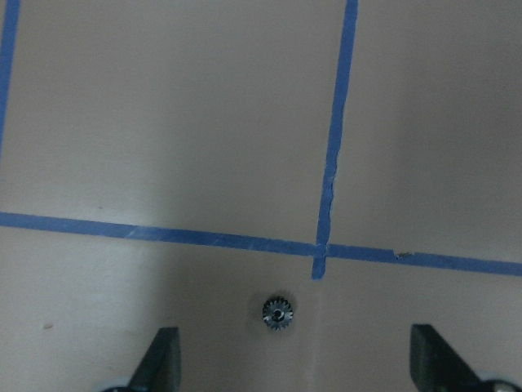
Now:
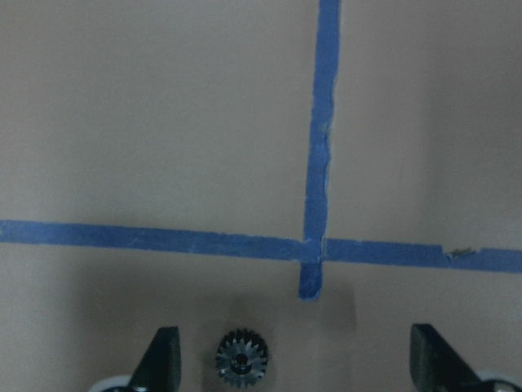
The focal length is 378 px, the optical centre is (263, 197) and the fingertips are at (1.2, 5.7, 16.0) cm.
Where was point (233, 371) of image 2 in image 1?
[273, 320]
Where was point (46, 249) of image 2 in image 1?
[161, 245]
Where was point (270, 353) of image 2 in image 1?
[293, 311]
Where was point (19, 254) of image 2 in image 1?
[144, 247]
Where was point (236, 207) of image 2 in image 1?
[277, 223]
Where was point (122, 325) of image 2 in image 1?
[205, 293]
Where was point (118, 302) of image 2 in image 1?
[203, 279]
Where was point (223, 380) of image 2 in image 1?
[267, 325]
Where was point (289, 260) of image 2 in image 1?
[307, 255]
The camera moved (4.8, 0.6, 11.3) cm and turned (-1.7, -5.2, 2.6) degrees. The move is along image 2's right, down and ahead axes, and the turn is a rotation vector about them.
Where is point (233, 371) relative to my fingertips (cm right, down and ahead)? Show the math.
In image 1: (273, 320)
Lens distortion: small
With the camera's turn undone = (273, 320) rotated by (1.7, 5.2, -2.6) degrees = (313, 307)
Shift in x = 313 - 233 = 80 px
Pixels from centre = 313 - 263 = 50 px
Depth = (focal length * move right - pixels from centre * move ahead) / shift = (378 * 4.8 - 50 * 11.3) / 80 = (1814.4 - 565) / 80 = 1249.4 / 80 = 15.6 cm
Right of the camera = (x - centre x) * depth / focal length = (233 - 263) * 15.6 / 378 = -1.2 cm
Down from the camera = (y - centre y) * depth / focal length = (371 - 197) * 15.6 / 378 = 7.2 cm
From the fingertips = (right, down, depth) - fingertips = (-1.2, 7.2, 15.6) - (1.2, 5.7, 16.0) = (-2.4, 1.5, -0.4) cm
Between the fingers? maybe
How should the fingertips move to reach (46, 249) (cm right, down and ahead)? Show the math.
In image 1: (161, 245)
Lens distortion: small
With the camera's turn undone = (161, 245) rotated by (1.7, 5.2, -2.6) degrees = (199, 237)
Shift in x = 199 - 46 = 153 px
Pixels from centre = 199 - 263 = -64 px
Depth = (focal length * move right - pixels from centre * move ahead) / shift = (378 * 4.8 - (-64) * 11.3) / 153 = (1814.4 - (-723.2)) / 153 = 2537.6 / 153 = 16.6 cm
Right of the camera = (x - centre x) * depth / focal length = (46 - 263) * 16.6 / 378 = -9.5 cm
Down from the camera = (y - centre y) * depth / focal length = (249 - 197) * 16.6 / 378 = 2.3 cm
From the fingertips = (right, down, depth) - fingertips = (-9.5, 2.3, 16.6) - (1.2, 5.7, 16.0) = (-10.7, -3.4, 0.6) cm
Between the fingers? no
